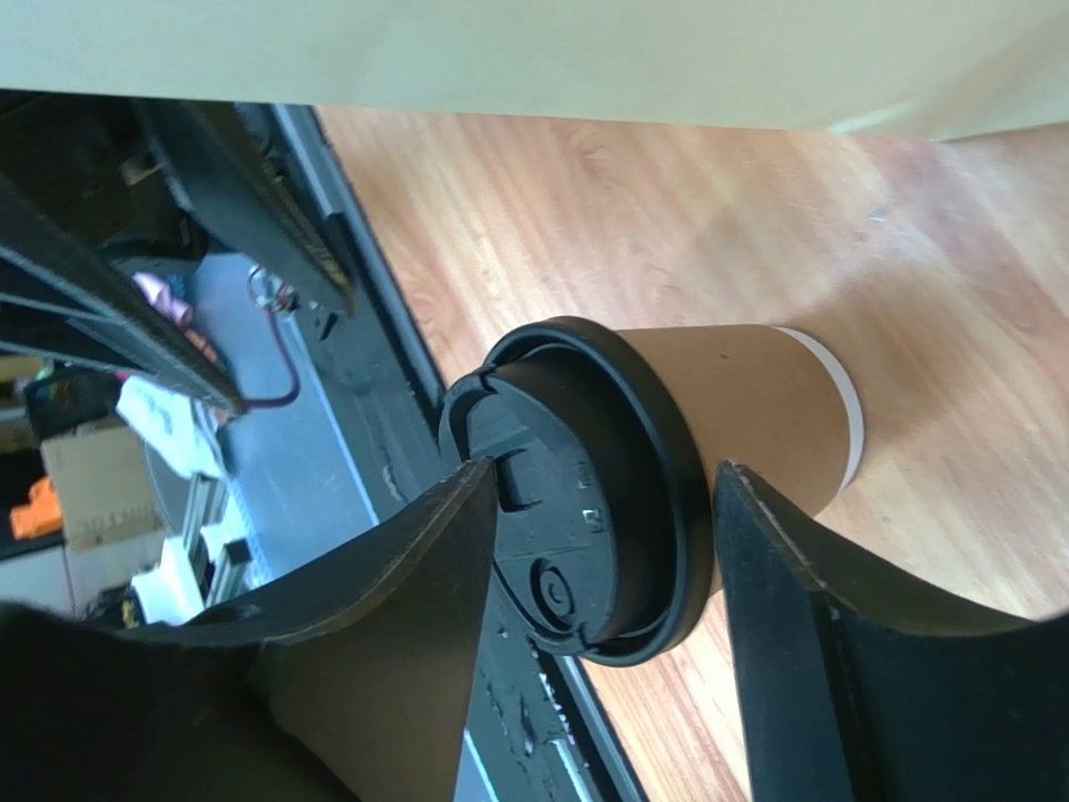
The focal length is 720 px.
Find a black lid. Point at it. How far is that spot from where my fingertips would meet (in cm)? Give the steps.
Where the fingertips would meet: at (601, 481), depth ≈ 14.9 cm
Black lid: at (566, 410), depth ≈ 15.7 cm
Ahead = object depth - fingertip depth = 15.7 - 14.9 = 0.8 cm
Right of the fingertips ≈ -0.8 cm
Down from the fingertips ≈ -1.4 cm
Distance = sqrt(ahead^2 + right^2 + down^2) = sqrt(0.8^2 + (-0.8)^2 + (-1.4)^2) = 1.8 cm
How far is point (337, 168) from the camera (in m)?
0.471
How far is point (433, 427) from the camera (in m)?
0.438
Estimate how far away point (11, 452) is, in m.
3.959
